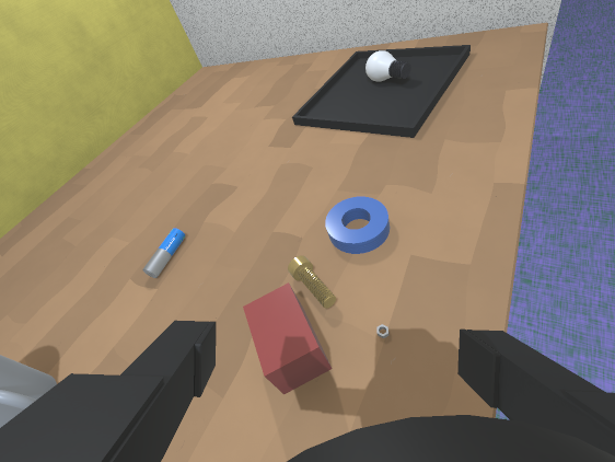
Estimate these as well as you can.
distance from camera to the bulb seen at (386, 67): 540 mm.
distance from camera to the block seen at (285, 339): 263 mm.
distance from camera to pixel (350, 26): 687 mm.
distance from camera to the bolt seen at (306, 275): 333 mm.
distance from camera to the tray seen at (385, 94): 547 mm.
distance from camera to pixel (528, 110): 434 mm.
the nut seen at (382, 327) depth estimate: 297 mm.
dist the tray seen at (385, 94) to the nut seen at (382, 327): 408 mm.
